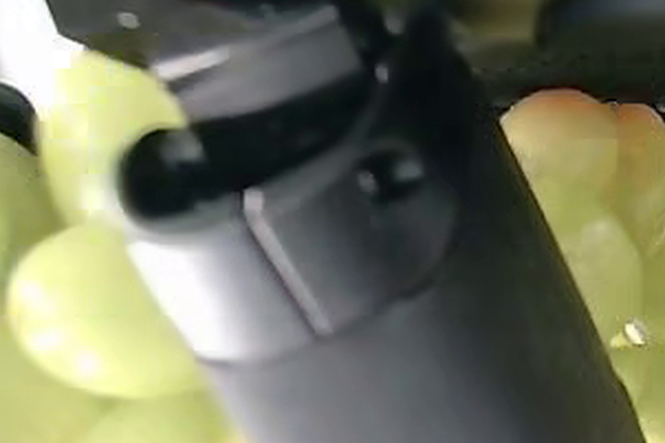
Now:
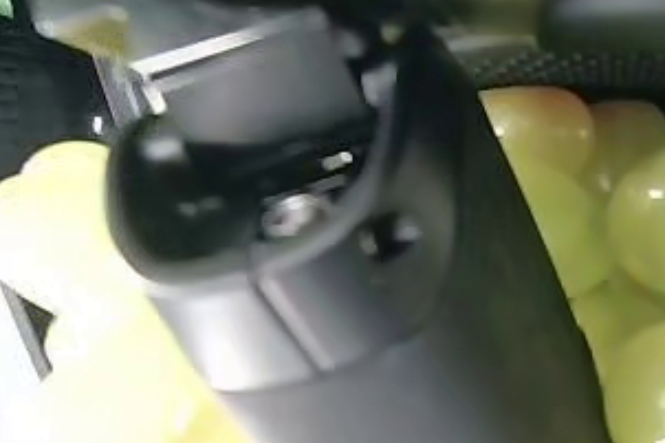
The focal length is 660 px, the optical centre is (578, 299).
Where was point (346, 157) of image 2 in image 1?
moved
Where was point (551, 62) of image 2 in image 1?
on the gripper
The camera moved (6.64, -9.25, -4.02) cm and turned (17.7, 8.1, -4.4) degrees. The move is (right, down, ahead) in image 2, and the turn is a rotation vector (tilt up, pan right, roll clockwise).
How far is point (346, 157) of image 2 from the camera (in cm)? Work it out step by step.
Same point in image 1: it moved, so can't triangulate
Estimated depth ≈ 5.7 cm
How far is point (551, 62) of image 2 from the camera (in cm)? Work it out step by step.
Same point in image 1: it moves with the camera, so can't triangulate
Estimated depth ≈ 7.8 cm
